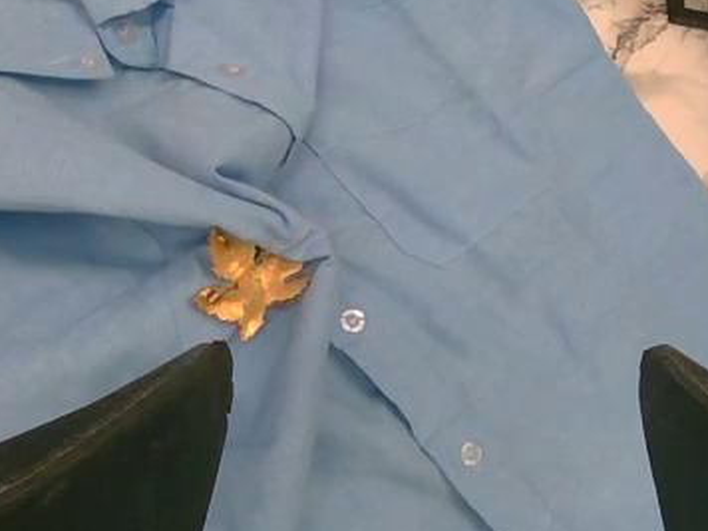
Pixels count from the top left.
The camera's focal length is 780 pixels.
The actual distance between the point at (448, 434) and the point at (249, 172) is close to 154 mm.
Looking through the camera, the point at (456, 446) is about 371 mm away.
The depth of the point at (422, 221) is 396 mm.
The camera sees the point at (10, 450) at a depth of 100 mm.
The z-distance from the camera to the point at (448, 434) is 372 mm.
